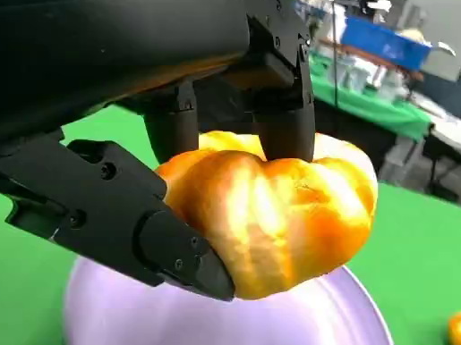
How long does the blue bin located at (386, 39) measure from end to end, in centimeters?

roughly 23.2 centimetres

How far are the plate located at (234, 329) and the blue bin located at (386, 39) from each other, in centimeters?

roughly 90.7 centimetres

